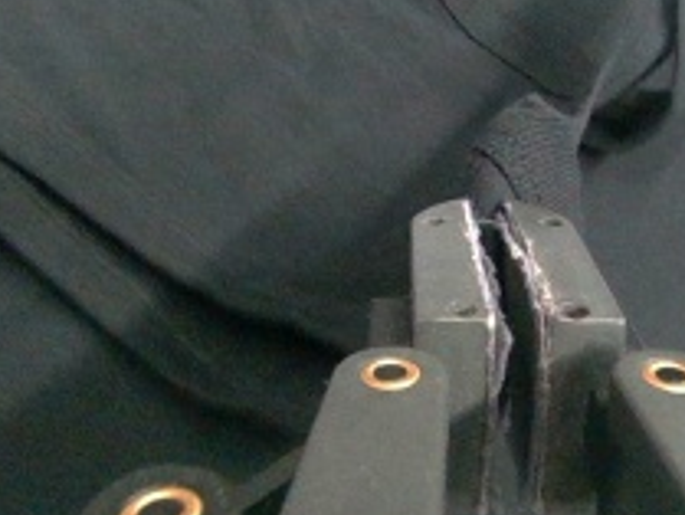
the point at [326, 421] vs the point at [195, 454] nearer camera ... The point at [326, 421].
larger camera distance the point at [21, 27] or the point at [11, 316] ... The point at [21, 27].
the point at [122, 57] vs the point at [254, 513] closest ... The point at [254, 513].
